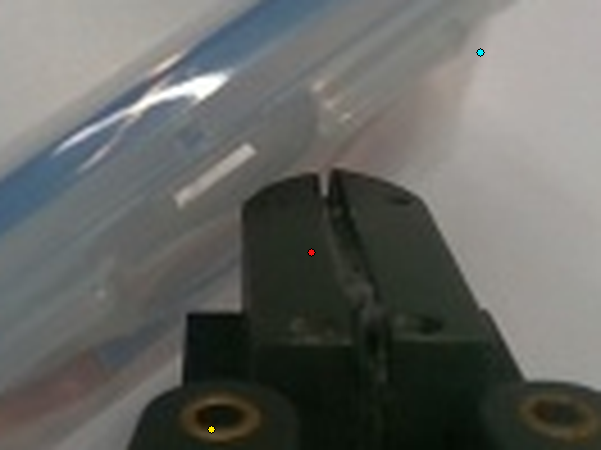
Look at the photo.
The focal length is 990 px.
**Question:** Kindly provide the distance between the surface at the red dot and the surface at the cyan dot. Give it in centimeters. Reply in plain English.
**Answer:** I get 8.5cm.

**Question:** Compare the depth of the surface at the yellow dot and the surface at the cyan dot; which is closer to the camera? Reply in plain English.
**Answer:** The surface at the yellow dot is the nearer one.

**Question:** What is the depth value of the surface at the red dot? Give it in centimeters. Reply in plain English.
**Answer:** 9.5cm or so.

